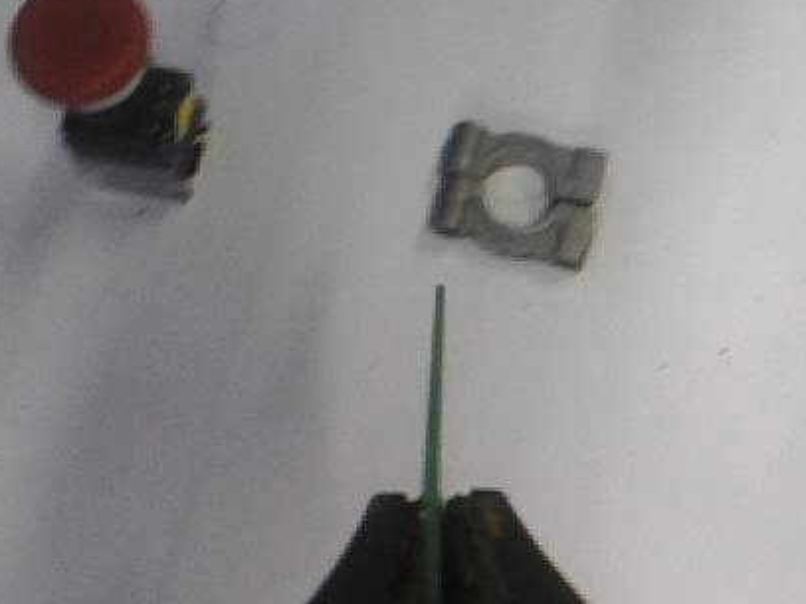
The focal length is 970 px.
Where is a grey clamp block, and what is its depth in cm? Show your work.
Location: (557, 238)
Opposite edges: (443, 179), (592, 211)
Apparent size = √((592 − 443)² + (211 − 179)²) = 152 px
Actual size ≈ 4.9 cm
Distance from the camera = focal length × actual size ÷ apparent size = 970 × 4.9 ÷ 152 = 31.3 cm
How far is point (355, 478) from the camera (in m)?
0.306
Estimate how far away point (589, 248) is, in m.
0.320
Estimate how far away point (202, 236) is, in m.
0.326
